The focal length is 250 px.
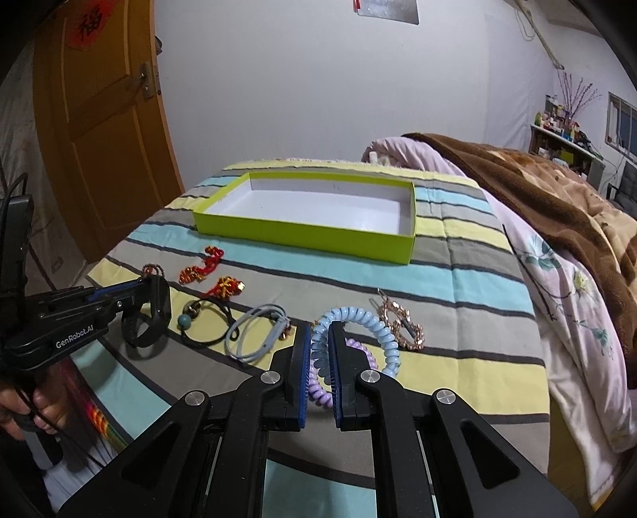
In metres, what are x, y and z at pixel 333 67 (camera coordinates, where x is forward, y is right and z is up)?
(0.996, 0.093, 1.079)

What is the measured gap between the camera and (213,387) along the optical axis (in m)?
0.15

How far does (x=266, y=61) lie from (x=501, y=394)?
4.837ft

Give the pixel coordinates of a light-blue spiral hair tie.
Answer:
(370, 319)

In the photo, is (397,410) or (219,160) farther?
(219,160)

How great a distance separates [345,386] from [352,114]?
1456mm

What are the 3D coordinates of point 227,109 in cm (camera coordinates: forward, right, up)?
(106.8, -48.2, 85.9)

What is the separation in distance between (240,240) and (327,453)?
24.9 cm

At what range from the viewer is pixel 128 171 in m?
0.88

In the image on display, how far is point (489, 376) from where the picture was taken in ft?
0.45

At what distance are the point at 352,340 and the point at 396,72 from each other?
5.009 feet

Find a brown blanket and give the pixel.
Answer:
[557,199]

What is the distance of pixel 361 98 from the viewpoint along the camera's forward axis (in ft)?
3.72

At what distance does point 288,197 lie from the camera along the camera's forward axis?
14.64 inches

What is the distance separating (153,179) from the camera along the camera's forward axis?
93.3cm

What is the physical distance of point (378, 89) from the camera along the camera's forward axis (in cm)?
110.3

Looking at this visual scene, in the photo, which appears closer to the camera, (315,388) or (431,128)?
(315,388)

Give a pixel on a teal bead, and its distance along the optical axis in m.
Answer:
[184,321], 0.192 m

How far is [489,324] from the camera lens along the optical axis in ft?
0.56

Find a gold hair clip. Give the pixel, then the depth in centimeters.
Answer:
(400,323), 18.7 centimeters

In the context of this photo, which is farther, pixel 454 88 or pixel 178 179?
pixel 454 88

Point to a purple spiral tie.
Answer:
(319, 391)
